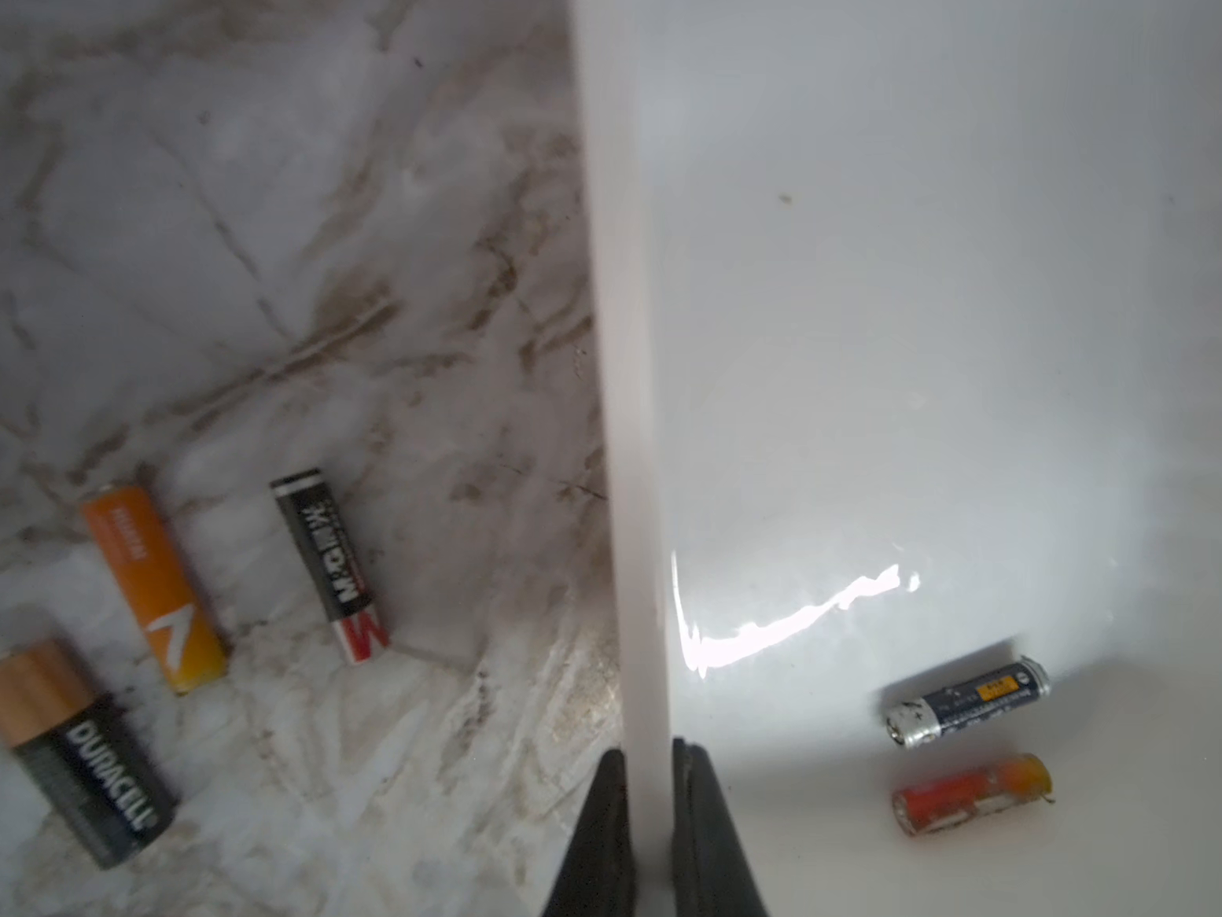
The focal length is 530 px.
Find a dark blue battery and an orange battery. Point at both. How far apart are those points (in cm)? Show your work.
Dark blue battery: at (969, 701), depth ≈ 14.5 cm
Orange battery: at (156, 587), depth ≈ 11.2 cm
Offset across the image ≈ 19.5 cm
Depth offset = 14.5 − 11.2 = 3.3 cm
Straight-line distance = √(offset across the image² + depth offset²) = √(19.5² + 3.3²) = 19.8 cm
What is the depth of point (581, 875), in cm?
6.4
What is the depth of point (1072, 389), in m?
0.136
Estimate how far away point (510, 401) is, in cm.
12.5
